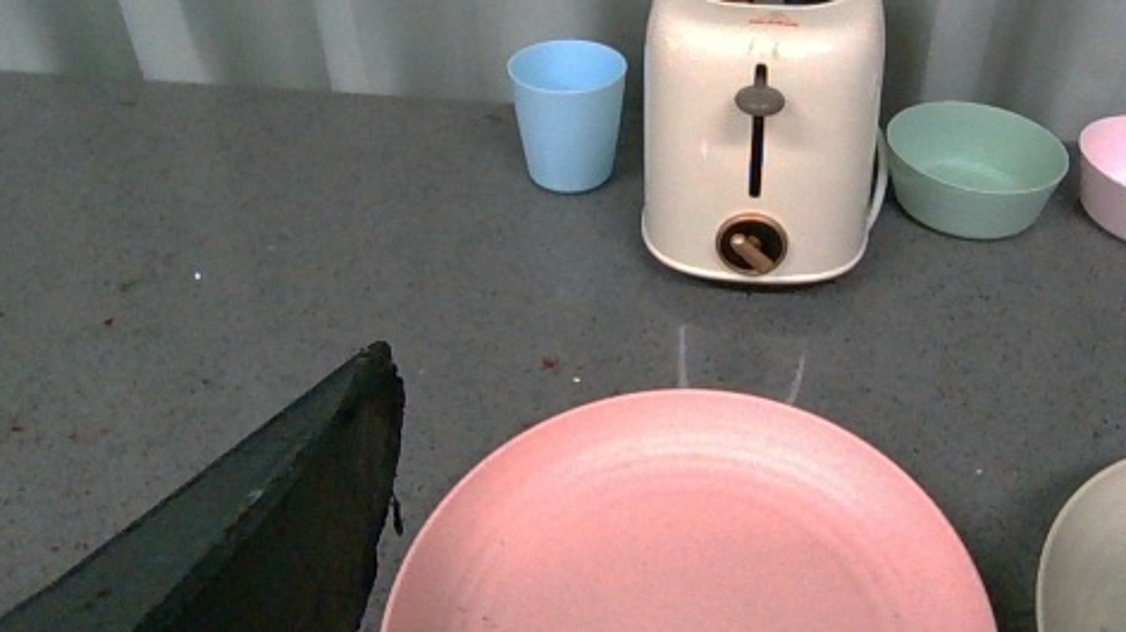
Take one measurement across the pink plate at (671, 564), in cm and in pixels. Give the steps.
Physical size ≈ 22.1 cm
Edge pixels: (406, 562), (969, 562)
Size in the image = 969 - 406 = 563 px
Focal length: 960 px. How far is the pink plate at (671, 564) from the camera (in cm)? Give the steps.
Distance from the camera = focal length · physical size / size in the image = 960 · 22.1 / 563 = 37.7 cm
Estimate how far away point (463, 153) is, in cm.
68.9
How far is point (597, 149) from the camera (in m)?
0.627
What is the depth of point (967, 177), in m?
0.673
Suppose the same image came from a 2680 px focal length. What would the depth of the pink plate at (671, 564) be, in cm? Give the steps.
Distance from the camera = focal length · physical size / size in the image = 2680 · 22.1 / 563 = 105.2 cm
